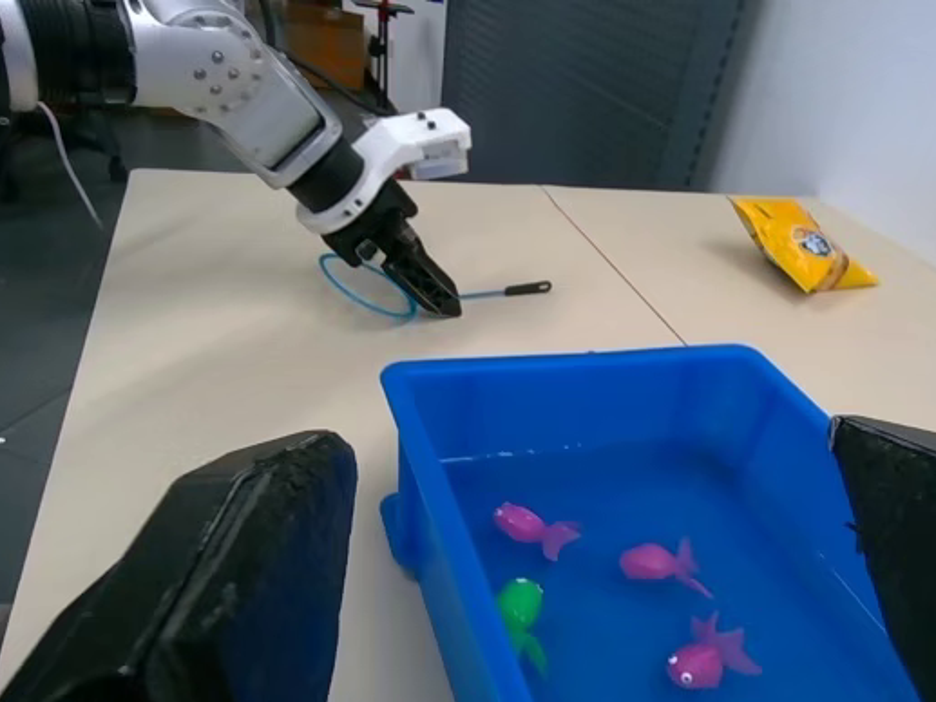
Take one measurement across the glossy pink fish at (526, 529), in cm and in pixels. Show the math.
Actual size ≈ 3.5 cm
Edges: (495, 520), (566, 542)
Size in the image = sqrt((566 - 495)^2 + (542 - 520)^2) = 74 px
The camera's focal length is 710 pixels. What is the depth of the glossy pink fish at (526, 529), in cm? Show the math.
Distance = focal length * actual size / size in the image = 710 * 3.5 / 74 = 33.6 cm
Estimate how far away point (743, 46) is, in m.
1.116
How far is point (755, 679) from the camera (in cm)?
28.2
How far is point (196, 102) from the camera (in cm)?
37.4
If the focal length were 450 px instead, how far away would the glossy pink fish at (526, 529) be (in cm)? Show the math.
Distance = focal length * actual size / size in the image = 450 * 3.5 / 74 = 21.3 cm
